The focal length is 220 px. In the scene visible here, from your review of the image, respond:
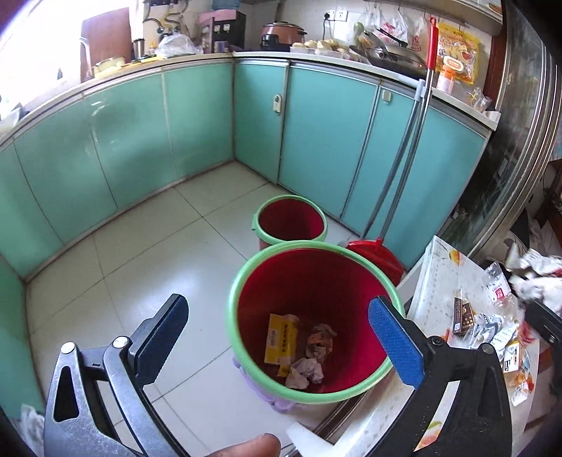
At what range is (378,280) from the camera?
0.306 meters

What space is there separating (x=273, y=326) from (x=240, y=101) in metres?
1.175

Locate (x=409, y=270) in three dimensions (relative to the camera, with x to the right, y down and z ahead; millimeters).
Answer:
(611, 181, 850)

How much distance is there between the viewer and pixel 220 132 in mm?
1220

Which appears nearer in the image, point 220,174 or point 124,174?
point 124,174

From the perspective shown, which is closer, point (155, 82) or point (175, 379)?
point (175, 379)

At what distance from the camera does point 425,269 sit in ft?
1.222

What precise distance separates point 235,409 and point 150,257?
2.340 ft

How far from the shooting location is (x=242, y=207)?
1119 mm

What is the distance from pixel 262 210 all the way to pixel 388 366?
2.043 feet

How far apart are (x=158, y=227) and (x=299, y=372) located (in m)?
0.938

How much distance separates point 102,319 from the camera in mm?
607

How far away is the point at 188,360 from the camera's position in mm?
580

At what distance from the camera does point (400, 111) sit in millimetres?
569

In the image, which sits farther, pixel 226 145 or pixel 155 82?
pixel 226 145

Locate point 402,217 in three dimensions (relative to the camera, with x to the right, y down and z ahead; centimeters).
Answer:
(51.3, -5.3, 77.3)

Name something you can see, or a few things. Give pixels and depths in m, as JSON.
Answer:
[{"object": "yellow carton", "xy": [281, 337], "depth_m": 0.420}, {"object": "red dustpan", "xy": [378, 258], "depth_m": 0.745}, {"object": "smaller red bin", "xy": [291, 221], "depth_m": 0.849}, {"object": "table", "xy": [438, 281], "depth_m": 0.333}, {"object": "broom handle", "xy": [423, 105], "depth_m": 0.409}, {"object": "teal cabinets", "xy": [326, 140], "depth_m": 0.858}]

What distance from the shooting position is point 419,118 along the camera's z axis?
1.440 feet
